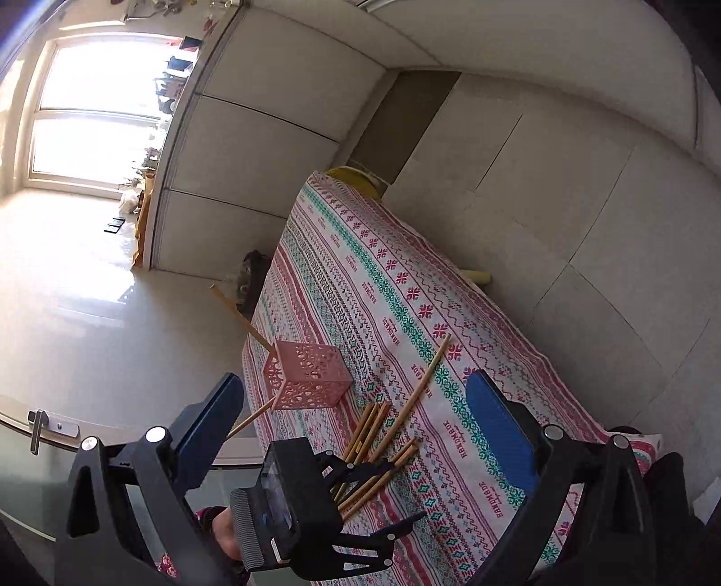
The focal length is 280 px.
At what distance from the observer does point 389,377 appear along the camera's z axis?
30.7 centimetres

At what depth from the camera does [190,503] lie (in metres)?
0.415

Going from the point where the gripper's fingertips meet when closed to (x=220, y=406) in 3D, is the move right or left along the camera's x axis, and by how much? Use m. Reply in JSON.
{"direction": "left", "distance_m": 0.049}

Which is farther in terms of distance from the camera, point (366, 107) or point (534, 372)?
point (366, 107)

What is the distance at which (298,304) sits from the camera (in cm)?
54.4

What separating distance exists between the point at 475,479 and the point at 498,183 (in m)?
0.589

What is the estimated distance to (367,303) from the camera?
36.2 cm

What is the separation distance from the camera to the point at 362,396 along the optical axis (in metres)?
0.335

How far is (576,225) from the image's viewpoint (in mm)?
384

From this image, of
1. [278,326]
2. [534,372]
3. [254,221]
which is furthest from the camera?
[254,221]

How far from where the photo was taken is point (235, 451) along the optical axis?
58.1 centimetres

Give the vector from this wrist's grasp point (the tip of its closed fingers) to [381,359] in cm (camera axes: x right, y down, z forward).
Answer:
(2.8, 3.3, 18.7)

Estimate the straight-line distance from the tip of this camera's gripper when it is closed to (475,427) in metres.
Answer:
0.145

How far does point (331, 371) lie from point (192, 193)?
0.986m

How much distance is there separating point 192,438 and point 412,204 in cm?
79.9

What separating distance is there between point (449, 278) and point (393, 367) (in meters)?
0.135

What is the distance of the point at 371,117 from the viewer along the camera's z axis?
987 mm

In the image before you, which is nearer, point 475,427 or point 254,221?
point 475,427

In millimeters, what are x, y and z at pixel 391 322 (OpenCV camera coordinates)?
(41, 27, 312)

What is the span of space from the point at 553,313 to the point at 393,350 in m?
0.339

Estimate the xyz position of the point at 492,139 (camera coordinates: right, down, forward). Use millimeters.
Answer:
(340, -396, 549)

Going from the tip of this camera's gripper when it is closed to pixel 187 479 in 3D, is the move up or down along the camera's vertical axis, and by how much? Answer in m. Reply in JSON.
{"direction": "down", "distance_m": 0.018}

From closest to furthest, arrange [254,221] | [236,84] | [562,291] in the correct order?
[562,291]
[236,84]
[254,221]

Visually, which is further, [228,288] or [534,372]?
[228,288]

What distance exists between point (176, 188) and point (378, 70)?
93.6 centimetres

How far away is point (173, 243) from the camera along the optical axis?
101.4 centimetres

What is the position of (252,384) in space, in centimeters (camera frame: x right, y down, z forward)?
(-28.9, 24.0, 71.7)
